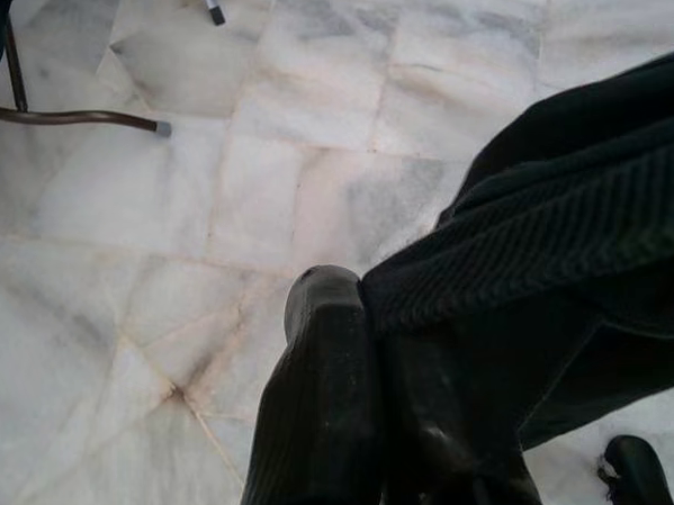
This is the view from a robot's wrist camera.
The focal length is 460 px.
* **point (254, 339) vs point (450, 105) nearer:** Point (254, 339).
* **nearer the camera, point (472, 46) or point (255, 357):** Point (255, 357).
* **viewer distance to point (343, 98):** 86 centimeters.
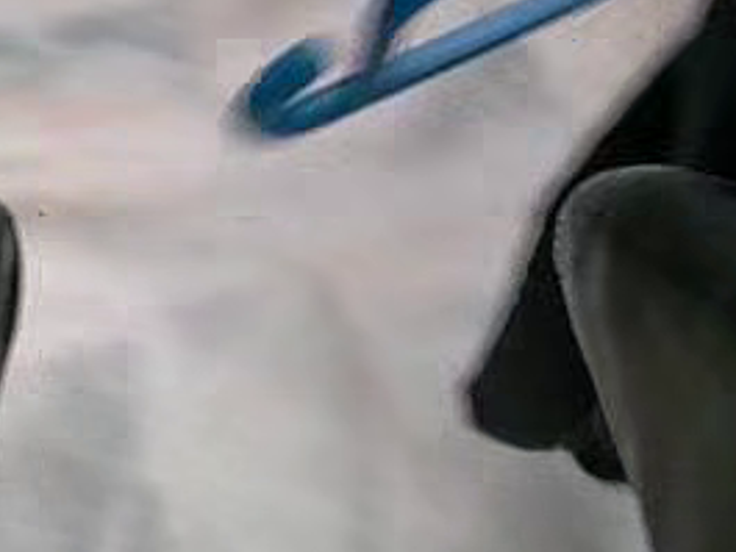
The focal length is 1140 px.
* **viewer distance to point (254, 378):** 91 centimeters.
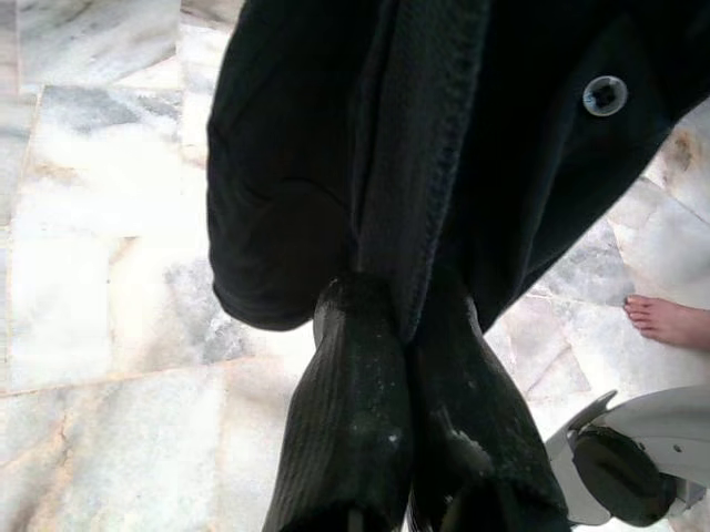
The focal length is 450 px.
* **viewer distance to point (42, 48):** 93 centimeters.
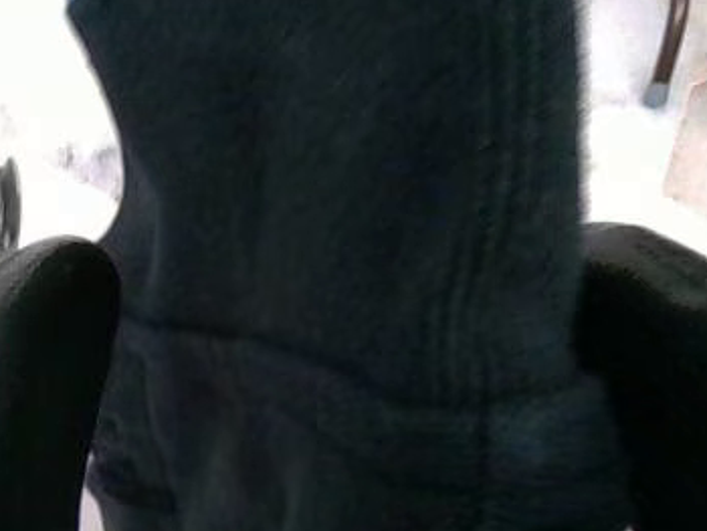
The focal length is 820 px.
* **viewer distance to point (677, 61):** 107 centimeters.
